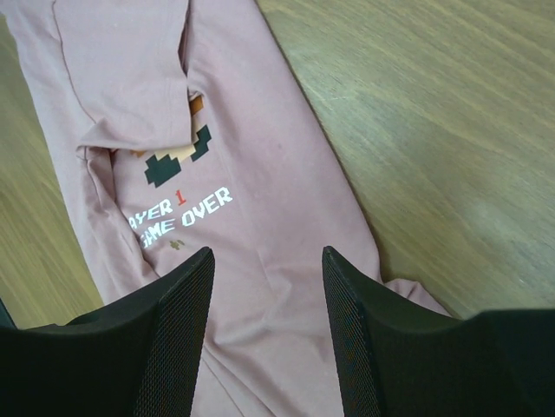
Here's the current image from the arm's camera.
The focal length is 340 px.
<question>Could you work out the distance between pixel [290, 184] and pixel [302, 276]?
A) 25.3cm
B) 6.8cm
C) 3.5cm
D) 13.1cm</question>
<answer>B</answer>
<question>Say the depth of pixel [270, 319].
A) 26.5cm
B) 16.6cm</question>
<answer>A</answer>
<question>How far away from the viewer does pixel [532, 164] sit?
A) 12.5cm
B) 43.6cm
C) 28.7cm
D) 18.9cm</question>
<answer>D</answer>
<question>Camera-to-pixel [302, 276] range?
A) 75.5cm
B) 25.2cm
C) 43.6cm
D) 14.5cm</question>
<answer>B</answer>
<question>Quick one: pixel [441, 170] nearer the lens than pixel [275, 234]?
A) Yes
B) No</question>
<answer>A</answer>
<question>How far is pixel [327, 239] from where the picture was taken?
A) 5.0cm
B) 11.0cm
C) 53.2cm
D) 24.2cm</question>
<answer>D</answer>
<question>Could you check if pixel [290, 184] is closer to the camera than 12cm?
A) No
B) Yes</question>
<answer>A</answer>
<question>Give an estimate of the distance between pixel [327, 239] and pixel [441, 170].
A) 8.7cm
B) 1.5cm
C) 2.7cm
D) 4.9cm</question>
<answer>A</answer>
